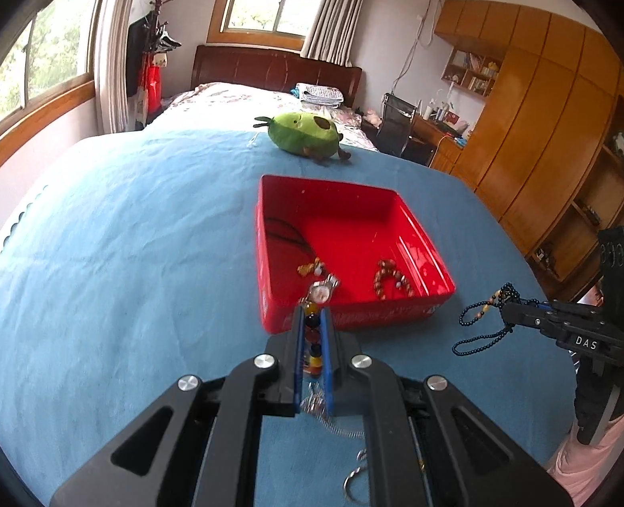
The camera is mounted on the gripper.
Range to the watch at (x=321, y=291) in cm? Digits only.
30.8

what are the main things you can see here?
a red tray, bracelets, a watch, a green plush toy, a bed, windows, a chair, wooden cabinets and black grippers.

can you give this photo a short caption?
a gripper holds a watch and some beaded jewelry by a red tray on a blue-covered surface in a bedroom.

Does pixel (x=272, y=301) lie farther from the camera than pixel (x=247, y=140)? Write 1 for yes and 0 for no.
0

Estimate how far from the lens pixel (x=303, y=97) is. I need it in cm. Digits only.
194.2

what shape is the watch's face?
round

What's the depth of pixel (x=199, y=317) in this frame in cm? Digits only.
25.3

